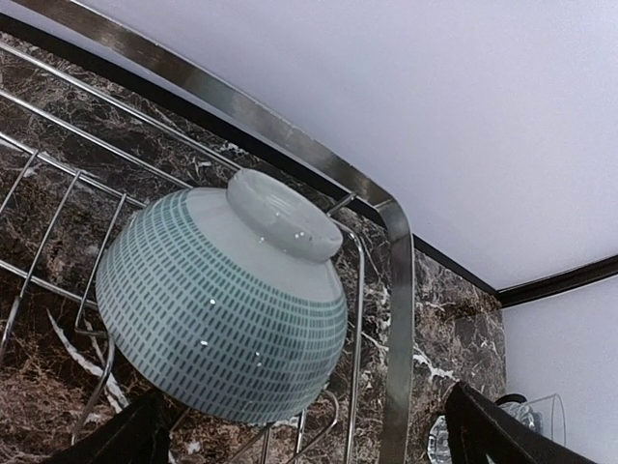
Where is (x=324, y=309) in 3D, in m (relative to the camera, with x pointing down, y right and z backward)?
(0.027, 0.008, -0.114)

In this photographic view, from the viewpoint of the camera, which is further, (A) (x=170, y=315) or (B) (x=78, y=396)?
(B) (x=78, y=396)

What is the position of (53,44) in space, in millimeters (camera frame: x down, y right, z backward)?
(-145, -190, -176)

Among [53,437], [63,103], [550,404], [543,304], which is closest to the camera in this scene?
[53,437]

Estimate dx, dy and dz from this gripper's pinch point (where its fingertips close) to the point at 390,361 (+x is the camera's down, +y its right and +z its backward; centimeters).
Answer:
(0.4, 3.8, -4.8)

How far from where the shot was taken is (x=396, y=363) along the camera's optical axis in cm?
13.7

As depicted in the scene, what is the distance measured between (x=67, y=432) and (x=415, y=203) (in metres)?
0.378

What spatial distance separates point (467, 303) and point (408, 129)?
0.299 m

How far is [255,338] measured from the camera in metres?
0.093

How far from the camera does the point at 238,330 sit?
0.091 m

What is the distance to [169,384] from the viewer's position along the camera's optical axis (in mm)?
86

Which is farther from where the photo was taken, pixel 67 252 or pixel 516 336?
pixel 516 336

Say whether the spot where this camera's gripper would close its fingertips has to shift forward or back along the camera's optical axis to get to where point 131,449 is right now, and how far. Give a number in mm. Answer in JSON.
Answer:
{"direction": "back", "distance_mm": 26}

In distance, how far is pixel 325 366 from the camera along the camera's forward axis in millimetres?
114

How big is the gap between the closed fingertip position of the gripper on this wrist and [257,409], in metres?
0.017

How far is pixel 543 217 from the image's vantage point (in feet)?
1.172

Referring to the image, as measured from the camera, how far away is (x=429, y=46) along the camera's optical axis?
19.8 cm

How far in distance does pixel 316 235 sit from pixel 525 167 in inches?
11.61

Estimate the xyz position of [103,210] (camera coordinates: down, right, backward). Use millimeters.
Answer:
(-14, -121, -178)

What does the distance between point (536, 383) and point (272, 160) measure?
2.028 ft

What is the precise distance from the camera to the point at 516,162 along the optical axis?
0.283 meters

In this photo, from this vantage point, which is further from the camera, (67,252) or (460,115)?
(460,115)

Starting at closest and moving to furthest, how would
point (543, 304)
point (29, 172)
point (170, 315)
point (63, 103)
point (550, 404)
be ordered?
point (170, 315) < point (29, 172) < point (63, 103) < point (550, 404) < point (543, 304)

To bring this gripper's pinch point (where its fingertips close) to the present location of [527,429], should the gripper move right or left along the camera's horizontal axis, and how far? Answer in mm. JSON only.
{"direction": "right", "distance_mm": 53}

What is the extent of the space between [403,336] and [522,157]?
252 mm

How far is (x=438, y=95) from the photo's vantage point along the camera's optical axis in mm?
234

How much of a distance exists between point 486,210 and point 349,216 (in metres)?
0.182
